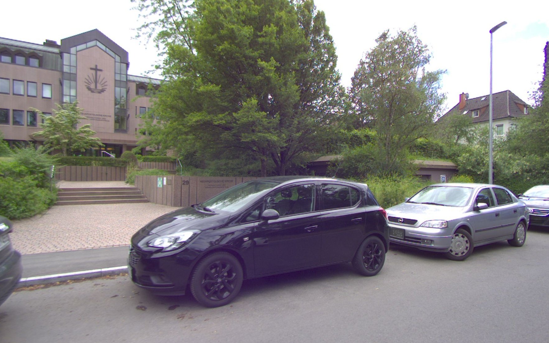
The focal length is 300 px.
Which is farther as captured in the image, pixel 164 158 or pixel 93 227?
pixel 164 158

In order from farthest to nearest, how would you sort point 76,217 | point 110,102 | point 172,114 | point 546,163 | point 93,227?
point 110,102, point 546,163, point 172,114, point 76,217, point 93,227

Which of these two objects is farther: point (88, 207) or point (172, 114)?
point (172, 114)

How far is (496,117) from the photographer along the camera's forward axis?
4012 cm

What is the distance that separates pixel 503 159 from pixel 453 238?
93.9 ft

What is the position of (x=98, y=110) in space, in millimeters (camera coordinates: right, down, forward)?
(-23162, -7728, 39902)

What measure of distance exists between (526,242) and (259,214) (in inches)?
288

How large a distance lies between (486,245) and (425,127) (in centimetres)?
1308

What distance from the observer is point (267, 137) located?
43.3ft

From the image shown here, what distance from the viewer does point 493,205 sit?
6.74 metres

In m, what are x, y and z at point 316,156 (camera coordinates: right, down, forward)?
(3.32, -1.16, 24.14)

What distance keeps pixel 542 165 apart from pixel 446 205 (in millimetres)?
26997

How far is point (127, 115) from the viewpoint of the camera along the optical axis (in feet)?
145

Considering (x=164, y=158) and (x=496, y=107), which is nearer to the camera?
(x=164, y=158)

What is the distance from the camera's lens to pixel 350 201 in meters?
4.73

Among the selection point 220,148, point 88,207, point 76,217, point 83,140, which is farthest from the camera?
point 83,140

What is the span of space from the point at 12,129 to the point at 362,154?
4247 centimetres

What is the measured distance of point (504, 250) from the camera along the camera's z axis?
645 cm

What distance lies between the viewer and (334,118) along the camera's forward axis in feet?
61.8

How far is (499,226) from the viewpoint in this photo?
670 centimetres

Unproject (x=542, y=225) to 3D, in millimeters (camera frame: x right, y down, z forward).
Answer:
(8657, 1684, 9912)

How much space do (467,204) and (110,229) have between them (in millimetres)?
7723

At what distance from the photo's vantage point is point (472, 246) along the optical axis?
21.8ft
